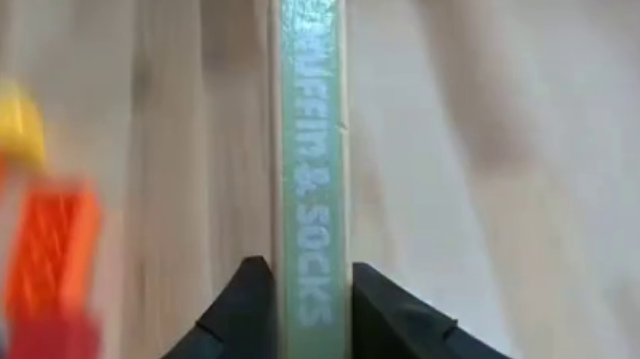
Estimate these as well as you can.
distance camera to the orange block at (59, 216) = 25.0 centimeters
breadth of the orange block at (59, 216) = 3.6 centimeters
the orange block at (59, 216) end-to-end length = 6.4 centimeters
